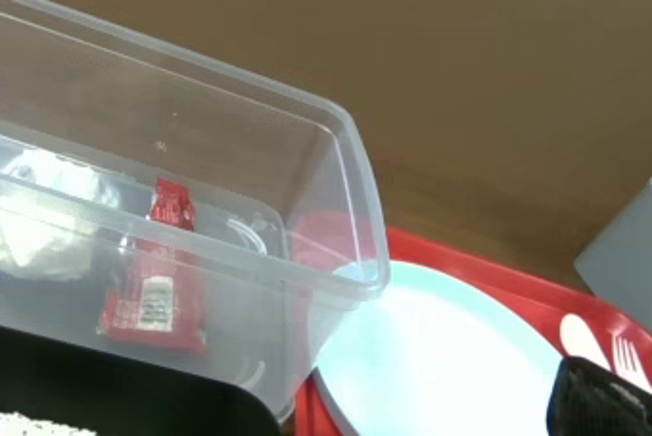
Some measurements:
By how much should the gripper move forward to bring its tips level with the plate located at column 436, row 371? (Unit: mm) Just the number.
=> 208
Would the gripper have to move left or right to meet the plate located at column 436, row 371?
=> right
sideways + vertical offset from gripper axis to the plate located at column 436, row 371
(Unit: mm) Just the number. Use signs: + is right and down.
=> 109, 198
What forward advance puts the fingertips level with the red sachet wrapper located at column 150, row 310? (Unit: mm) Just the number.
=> 135
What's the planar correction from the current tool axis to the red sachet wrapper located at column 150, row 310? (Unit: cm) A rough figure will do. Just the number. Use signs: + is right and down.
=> -4, 9
